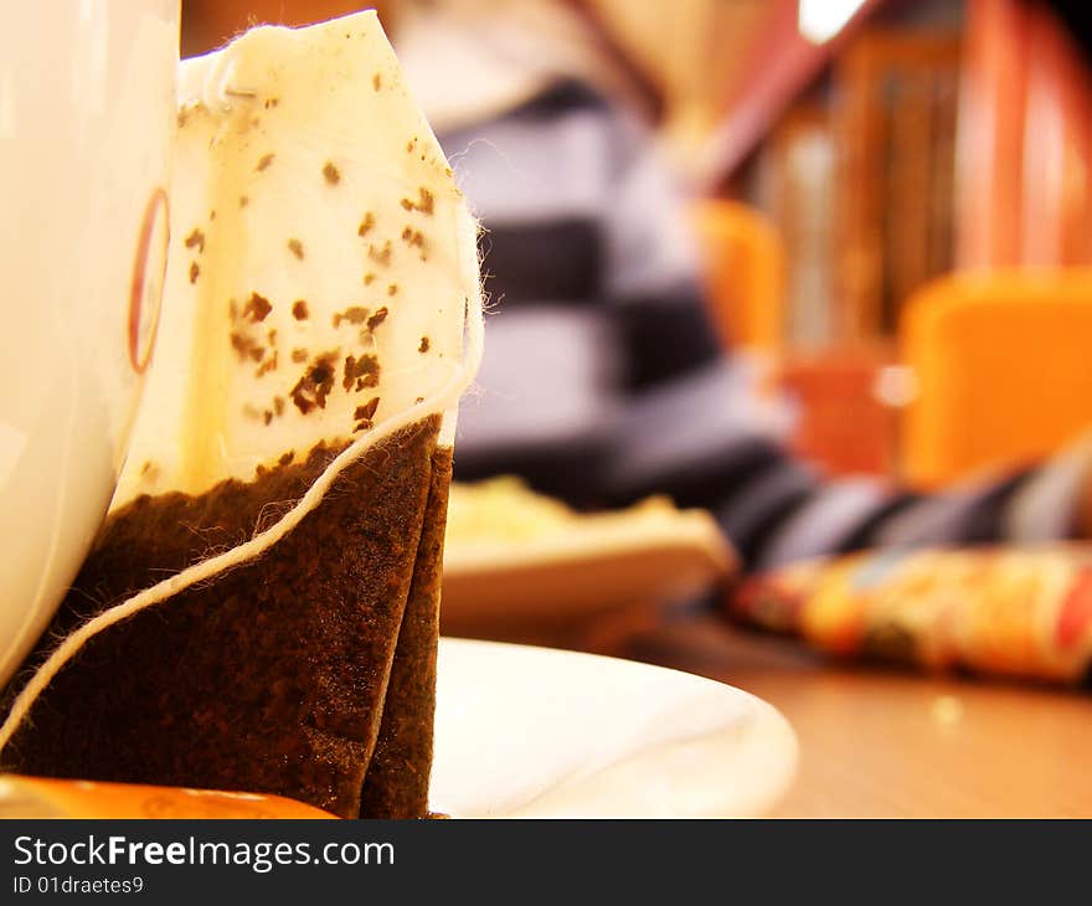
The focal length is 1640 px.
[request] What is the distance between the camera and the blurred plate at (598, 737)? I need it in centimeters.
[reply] 22.0 cm
